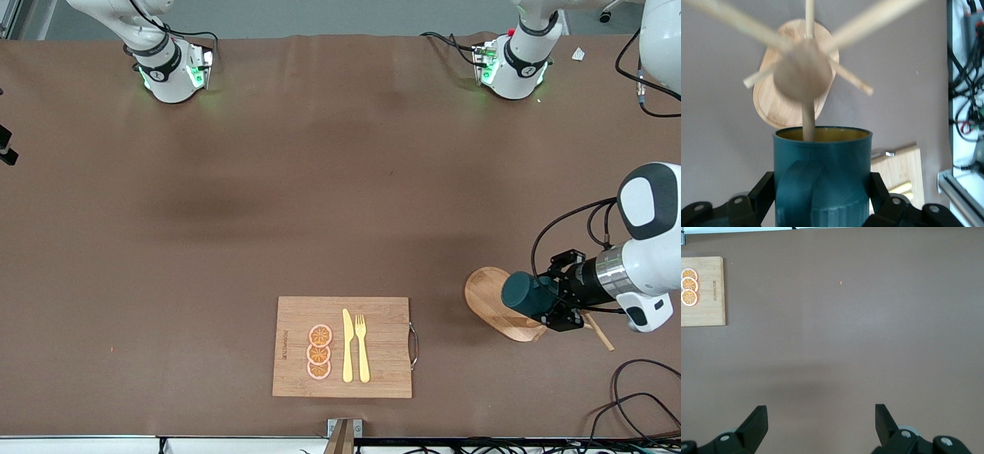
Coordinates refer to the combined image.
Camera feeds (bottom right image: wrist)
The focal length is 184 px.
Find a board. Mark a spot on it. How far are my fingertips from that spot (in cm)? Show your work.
Where the fingertips would meet: at (821, 407), depth ≈ 16.4 cm
Board: at (709, 307), depth ≈ 63.4 cm
Ahead = object depth - fingertip depth = 63.4 - 16.4 = 47.0 cm
Right of the fingertips ≈ -42.3 cm
Down from the fingertips ≈ -17.7 cm
Distance = sqrt(ahead^2 + right^2 + down^2) = sqrt(47.0^2 + (-42.3)^2 + (-17.7)^2) = 65.7 cm
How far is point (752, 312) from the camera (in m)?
0.643
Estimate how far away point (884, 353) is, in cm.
63.4
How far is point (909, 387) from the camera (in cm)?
63.4
